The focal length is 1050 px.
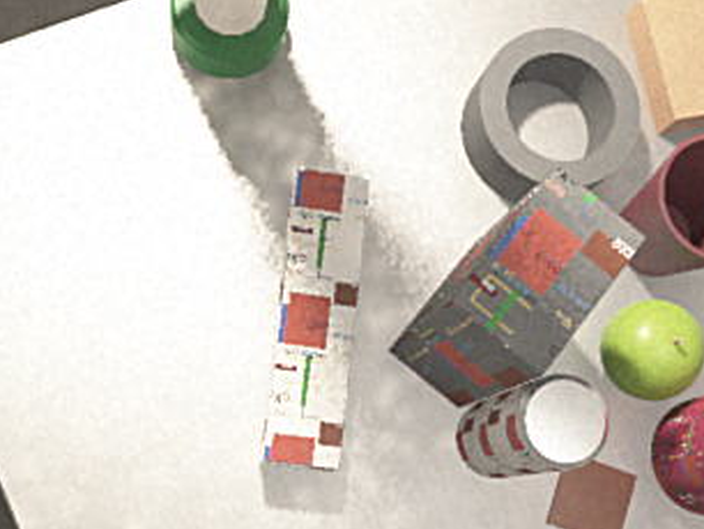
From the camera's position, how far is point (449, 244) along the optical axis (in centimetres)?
72.5

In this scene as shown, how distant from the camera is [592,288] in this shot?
557mm

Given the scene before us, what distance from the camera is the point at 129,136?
0.71 metres

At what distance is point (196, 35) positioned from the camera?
693 mm

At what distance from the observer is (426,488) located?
0.68 m

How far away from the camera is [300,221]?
0.67 metres

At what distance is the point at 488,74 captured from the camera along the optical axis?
707mm

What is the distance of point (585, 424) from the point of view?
0.57 m

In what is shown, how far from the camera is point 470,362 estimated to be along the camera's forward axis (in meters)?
0.60
